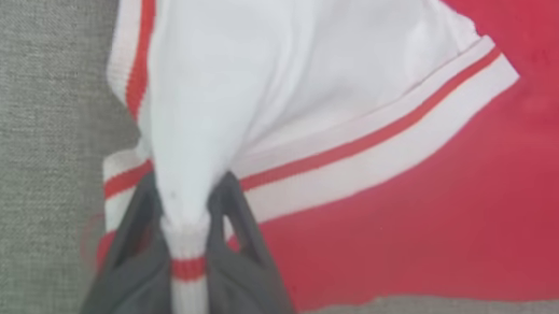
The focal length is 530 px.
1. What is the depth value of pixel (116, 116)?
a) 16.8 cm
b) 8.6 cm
a)
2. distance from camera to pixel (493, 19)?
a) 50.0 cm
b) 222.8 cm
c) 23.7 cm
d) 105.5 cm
c)
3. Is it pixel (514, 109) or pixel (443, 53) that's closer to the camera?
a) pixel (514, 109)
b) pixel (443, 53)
b)
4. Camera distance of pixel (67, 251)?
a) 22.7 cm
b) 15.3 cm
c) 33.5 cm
b)
